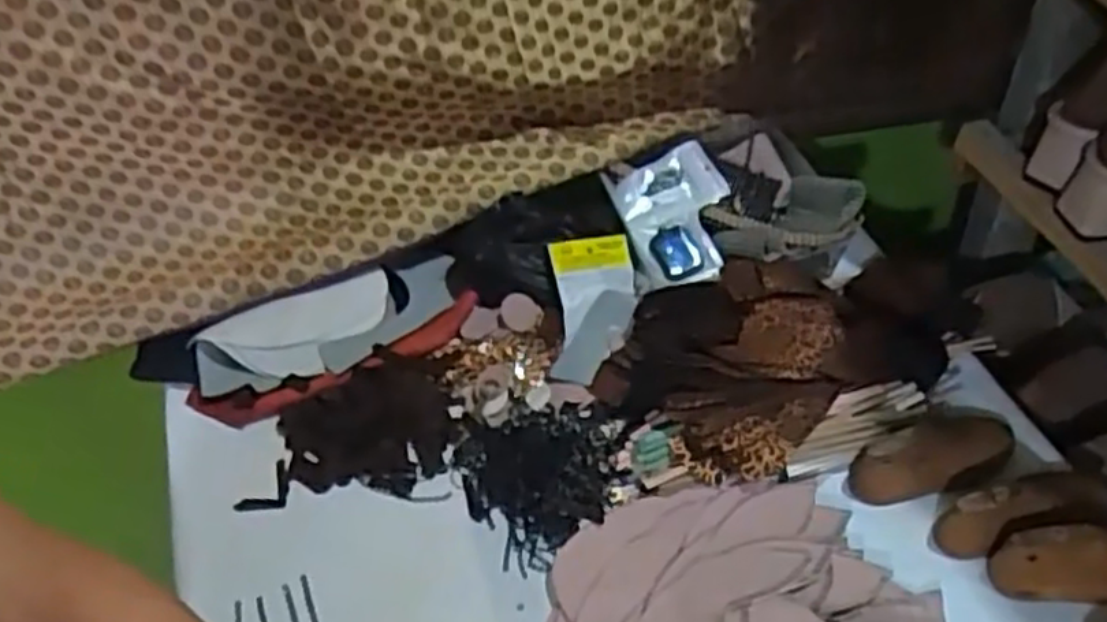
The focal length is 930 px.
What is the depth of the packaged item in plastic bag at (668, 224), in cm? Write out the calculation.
Edge pixels: (663, 153), (713, 279)
Actual size ≈ 13.0 cm
Apparent size = √((713 − 663)² + (279 − 153)²) = 136 px
Distance from the camera = focal length × actual size ÷ apparent size = 930 × 13.0 ÷ 136 = 88.9 cm
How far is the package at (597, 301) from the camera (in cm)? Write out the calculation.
Edge pixels: (586, 238), (589, 385)
Actual size ≈ 13.0 cm
Apparent size = √((589 − 586)² + (385 − 238)²) = 147 px
Distance from the camera = focal length × actual size ÷ apparent size = 930 × 13.0 ÷ 147 = 82.2 cm
